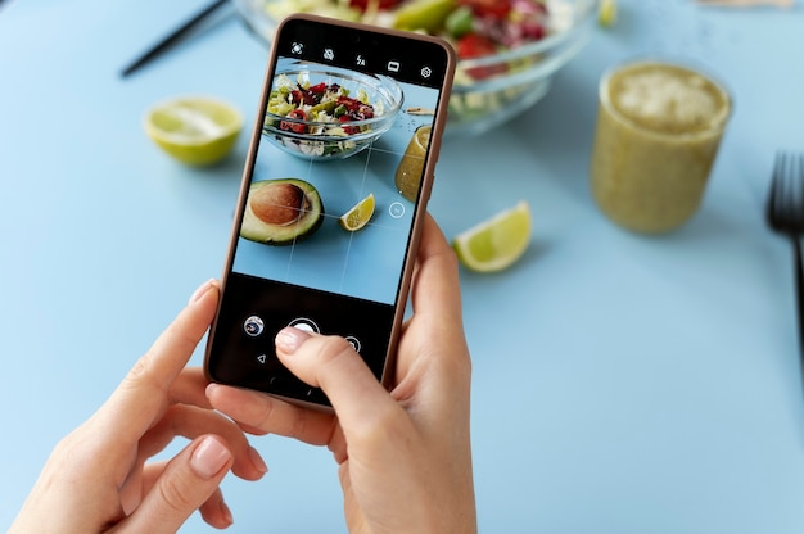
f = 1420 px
What's the distance from my viewpoint to point 428,68? Tell me briefly.
=> Depth: 58.2 cm.
Quick one: depth of the lime wedge at 194,129? Tell me briefly.
=> Roughly 78.6 cm from the viewpoint.
Estimate depth: the green smoothie at 655,144. Answer in a sentence.
=> I'd estimate 71.9 cm.
How far into the scene is the smartphone at 332,199, counting from the camera? Tell me briefly.
=> Roughly 58.3 cm from the viewpoint.
Along the viewing direction, how far away is point 619,103? Tell me briefly.
=> 74.5 cm or so.
I need the actual distance from the green smoothie at 655,144 to the lime wedge at 194,129, not the on-screen one. Tell me briefly.
=> 25.2 cm or so.
Which one's further back, point 185,209 or point 599,447? Answer in a sentence.
=> That would be point 185,209.
